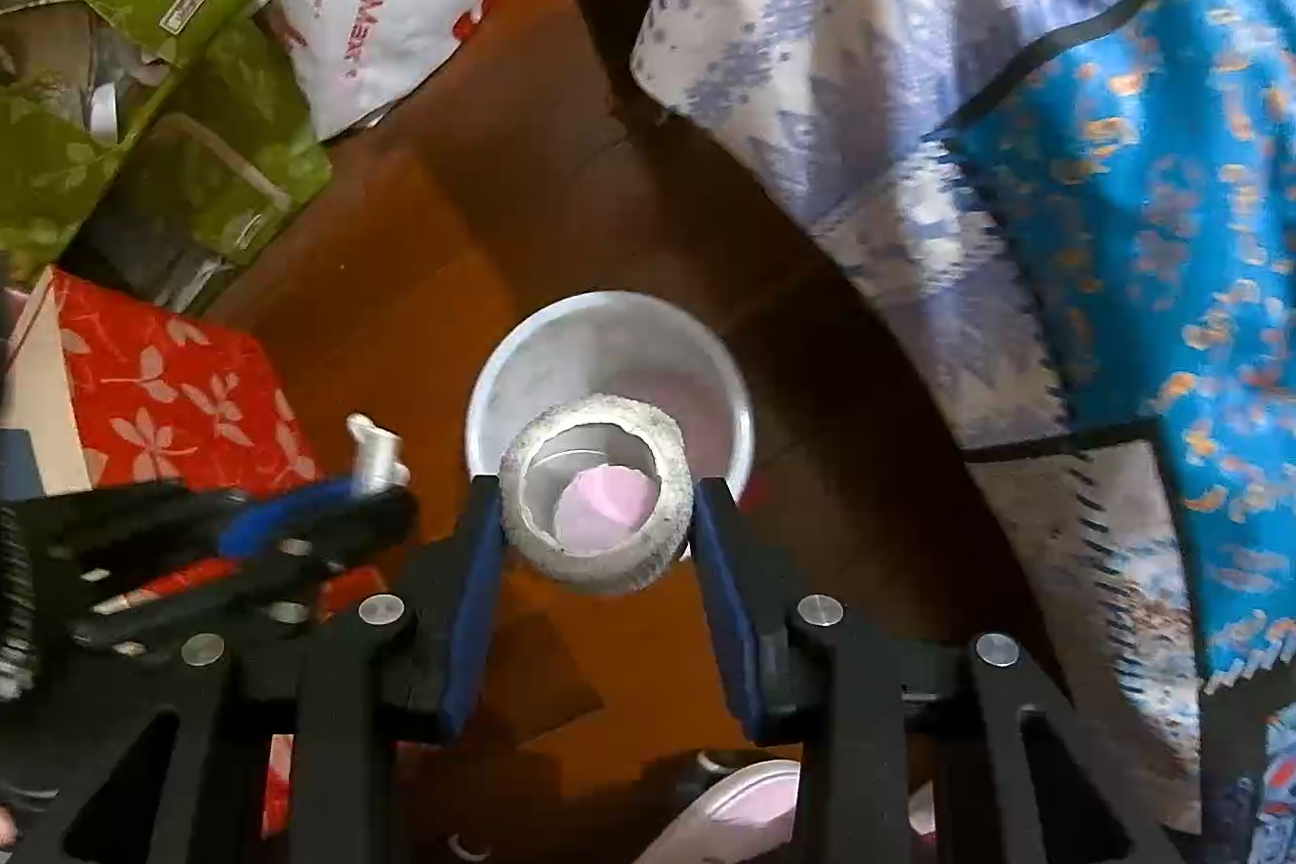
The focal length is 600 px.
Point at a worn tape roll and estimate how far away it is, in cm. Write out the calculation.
Position in the image: (530, 497)
Edge pixels: (595, 395), (595, 594)
Span in pixels = 594 - 395 = 199 px
True span ≈ 3.8 cm
Depth = focal length · true span / span in pixels = 600 · 3.8 / 199 = 11.5 cm
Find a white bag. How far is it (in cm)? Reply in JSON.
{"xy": [378, 4], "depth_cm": 60.0}
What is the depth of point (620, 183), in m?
0.623
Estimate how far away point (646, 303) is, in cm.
38.2
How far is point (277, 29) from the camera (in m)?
0.624
